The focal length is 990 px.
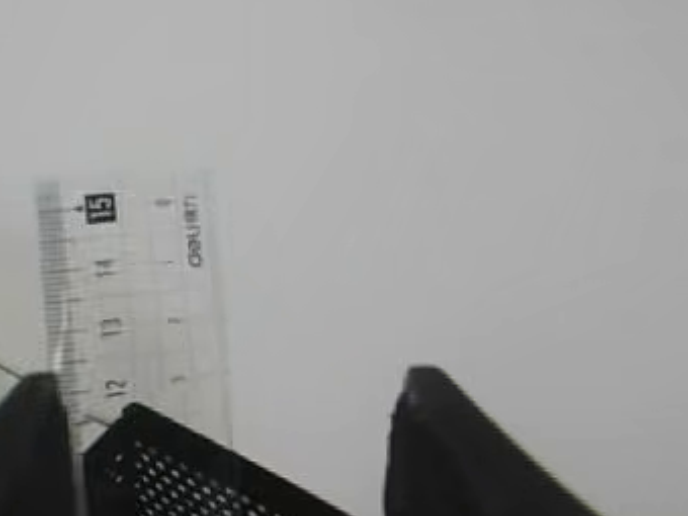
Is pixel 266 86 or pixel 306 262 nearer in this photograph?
pixel 306 262

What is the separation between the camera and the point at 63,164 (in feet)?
1.356

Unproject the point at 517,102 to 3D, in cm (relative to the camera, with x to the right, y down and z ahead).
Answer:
(8.6, -7.8, 50.3)

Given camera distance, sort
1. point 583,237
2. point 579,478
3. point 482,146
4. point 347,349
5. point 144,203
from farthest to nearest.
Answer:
point 482,146
point 583,237
point 347,349
point 579,478
point 144,203

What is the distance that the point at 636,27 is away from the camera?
587mm

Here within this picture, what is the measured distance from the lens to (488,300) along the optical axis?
38.0 cm

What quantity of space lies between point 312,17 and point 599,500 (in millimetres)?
331

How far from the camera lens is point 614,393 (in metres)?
0.350

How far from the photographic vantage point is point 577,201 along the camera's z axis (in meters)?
0.439

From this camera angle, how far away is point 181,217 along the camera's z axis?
156 millimetres

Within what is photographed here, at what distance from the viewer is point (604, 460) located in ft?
1.073

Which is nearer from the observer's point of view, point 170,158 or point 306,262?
point 306,262

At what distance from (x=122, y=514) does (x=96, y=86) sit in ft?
1.108

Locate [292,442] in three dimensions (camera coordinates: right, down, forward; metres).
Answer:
(-0.016, 0.058, 0.317)

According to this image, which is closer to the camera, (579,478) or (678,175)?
(579,478)

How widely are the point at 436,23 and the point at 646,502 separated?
32.7 cm

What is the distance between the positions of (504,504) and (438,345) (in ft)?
0.883

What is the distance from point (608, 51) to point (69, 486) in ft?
1.648

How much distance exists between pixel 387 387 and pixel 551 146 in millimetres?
184

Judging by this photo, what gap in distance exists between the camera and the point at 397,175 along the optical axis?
440mm

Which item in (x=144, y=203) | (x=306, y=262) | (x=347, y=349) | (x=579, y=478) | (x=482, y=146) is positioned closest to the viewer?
(x=144, y=203)

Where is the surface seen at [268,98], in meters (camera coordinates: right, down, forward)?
(-0.037, -0.078, 0.479)

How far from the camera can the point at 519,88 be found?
515 millimetres
